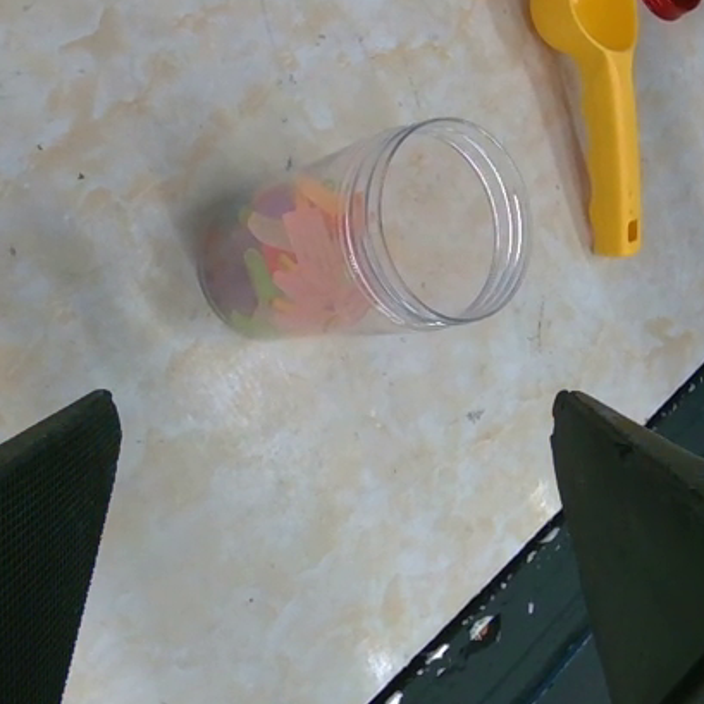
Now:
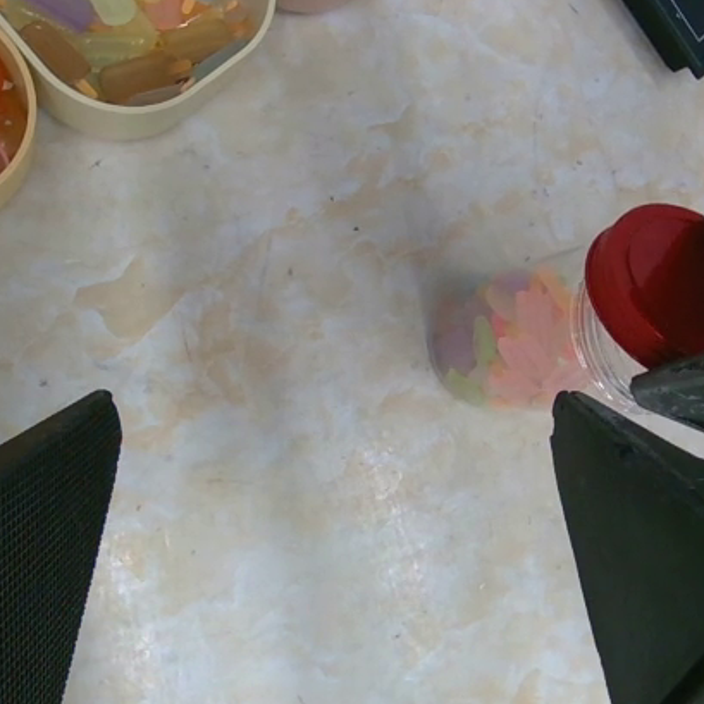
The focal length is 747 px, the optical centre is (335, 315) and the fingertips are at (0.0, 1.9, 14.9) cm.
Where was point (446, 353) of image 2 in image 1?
[224, 293]
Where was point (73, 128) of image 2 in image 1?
out of view
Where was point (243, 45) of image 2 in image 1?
out of view
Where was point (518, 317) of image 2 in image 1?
[291, 242]
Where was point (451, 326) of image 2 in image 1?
[222, 262]
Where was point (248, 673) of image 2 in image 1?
[99, 703]
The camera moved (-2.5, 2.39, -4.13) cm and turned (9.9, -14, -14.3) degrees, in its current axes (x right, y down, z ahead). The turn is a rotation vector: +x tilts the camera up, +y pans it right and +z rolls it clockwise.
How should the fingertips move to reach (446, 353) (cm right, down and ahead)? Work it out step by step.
Match in image 1: (224, 293)
Lens distortion: small
With the camera's turn undone = (224, 293) rotated by (-9.9, 14, 14.3) degrees = (399, 418)
Disparity in y = 418 - 353 = 65 px
Pixels from centre = 418 - 315 = 103 px
Depth = (focal length · move down - pixels from centre · move ahead) / disparity = (747 · 2.39 - 103 · (-4.13)) / 65 = (1785.33 - (-425.39)) / 65 = 2210.72 / 65 = 34.0 cm
Right of the camera = (x - centre x) · depth / focal length = (446 - 335) · 34.0 / 747 = 5.1 cm
Down from the camera = (y - centre y) · depth / focal length = (353 - 315) · 34.0 / 747 = 1.7 cm
Offset = (right, down, depth) - fingertips = (5.1, 1.7, 34.0) - (0.0, 1.9, 14.9) = (5.1, -0.2, 19.1) cm
Would closing now pinch that exact spot? no
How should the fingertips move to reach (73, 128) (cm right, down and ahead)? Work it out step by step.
Match in image 1: out of view, so can't triangulate
Depth ≈ 29.0 cm
Right of the camera = (x - centre x) · depth / focal length = (73 - 335) · 29.0 / 747 = -10.2 cm
Down from the camera = (y - centre y) · depth / focal length = (128 - 315) · 29.0 / 747 = -7.3 cm
Offset = (right, down, depth) - fingertips = (-10.2, -7.3, 29.0) - (0.0, 1.9, 14.9) = (-10.2, -9.2, 14.1) cm
Would closing now pinch that exact spot? no
